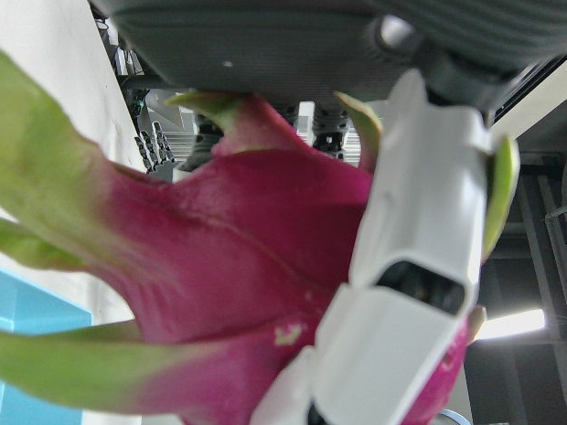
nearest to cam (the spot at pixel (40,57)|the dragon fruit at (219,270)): the dragon fruit at (219,270)
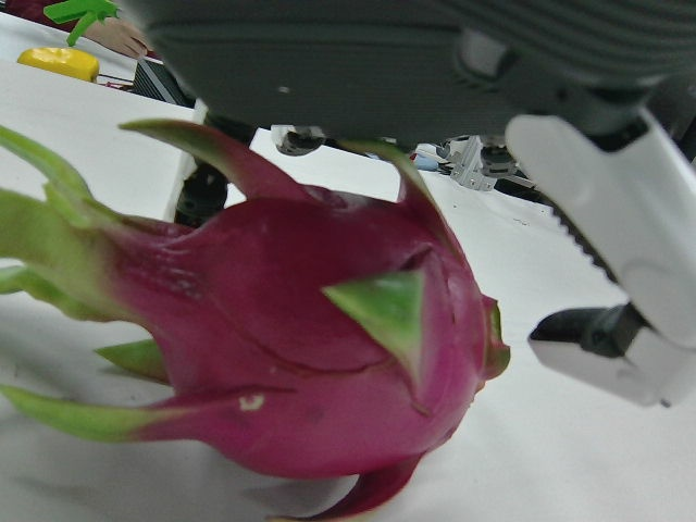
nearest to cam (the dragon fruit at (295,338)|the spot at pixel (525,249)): the dragon fruit at (295,338)
